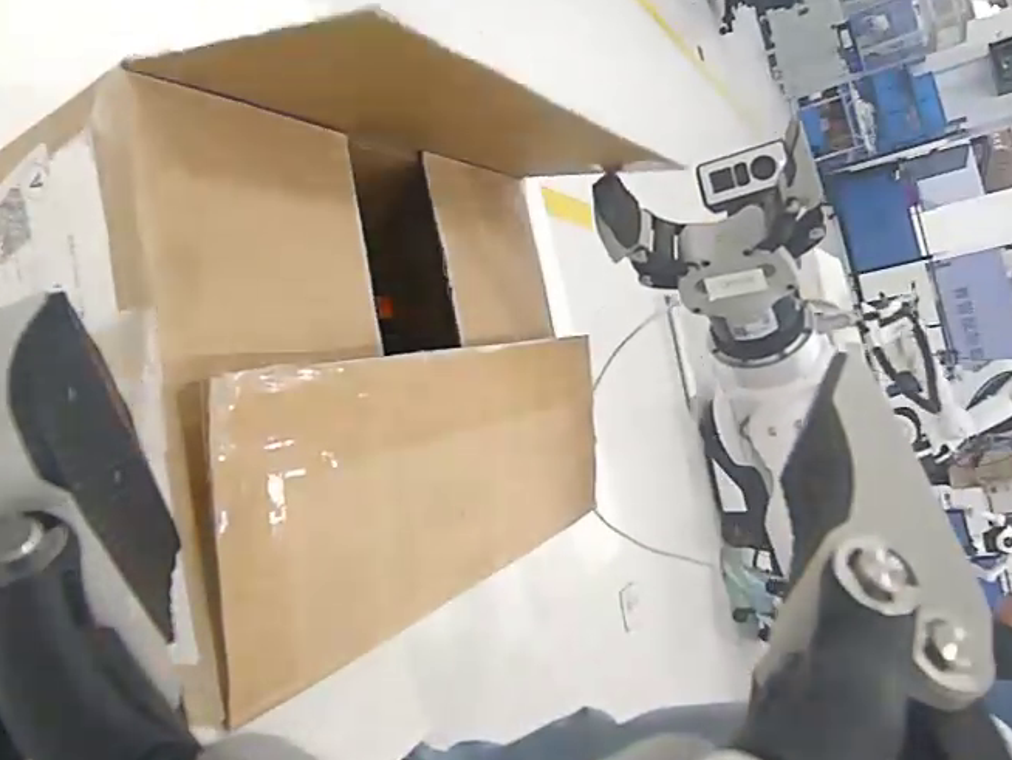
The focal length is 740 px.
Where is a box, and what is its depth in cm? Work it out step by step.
Pixel: (367, 414)
Endpoints: (191, 52), (500, 566)
Apparent span = sqrt((500 - 191)**2 + (566 - 52)**2) = 600 px
True span ~ 27.6 cm
Distance from the camera = focal length * true span / apparent span = 740 * 27.6 / 600 = 34.0 cm
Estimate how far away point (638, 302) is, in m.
2.978
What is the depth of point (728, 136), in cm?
504.6
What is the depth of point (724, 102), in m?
5.271
